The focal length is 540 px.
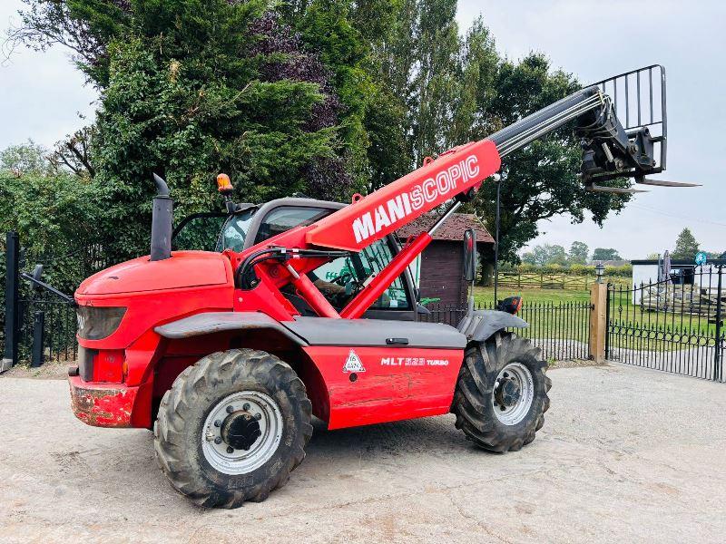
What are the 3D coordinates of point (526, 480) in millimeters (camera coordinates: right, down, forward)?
(1380, 1762, 4547)

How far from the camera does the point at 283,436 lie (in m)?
4.04

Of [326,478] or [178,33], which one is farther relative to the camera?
[178,33]

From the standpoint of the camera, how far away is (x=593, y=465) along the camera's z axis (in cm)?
500

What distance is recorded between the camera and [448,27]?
94.8ft

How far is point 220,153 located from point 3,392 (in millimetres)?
6457

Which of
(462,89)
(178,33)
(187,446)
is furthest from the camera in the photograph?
(462,89)

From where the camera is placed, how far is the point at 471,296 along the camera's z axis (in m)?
5.33

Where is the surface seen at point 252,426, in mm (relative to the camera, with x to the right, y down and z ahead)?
(-812, 1140, 3975)

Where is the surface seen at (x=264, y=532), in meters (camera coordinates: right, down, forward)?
(-0.64, 1.69, 3.51)

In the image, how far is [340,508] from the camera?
12.9 ft

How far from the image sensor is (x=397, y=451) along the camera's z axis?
524cm

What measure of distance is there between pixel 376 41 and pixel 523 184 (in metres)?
14.5

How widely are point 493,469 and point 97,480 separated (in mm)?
3368

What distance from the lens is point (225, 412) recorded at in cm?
394

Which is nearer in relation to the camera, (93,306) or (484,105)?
(93,306)

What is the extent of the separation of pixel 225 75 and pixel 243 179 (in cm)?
261

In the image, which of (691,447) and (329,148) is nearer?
(691,447)

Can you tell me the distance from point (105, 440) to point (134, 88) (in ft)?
27.8

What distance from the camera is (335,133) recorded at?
52.9ft

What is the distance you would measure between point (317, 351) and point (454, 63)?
28.0 m

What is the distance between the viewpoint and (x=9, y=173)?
10430mm

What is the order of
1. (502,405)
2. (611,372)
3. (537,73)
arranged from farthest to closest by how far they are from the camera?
(537,73) → (611,372) → (502,405)
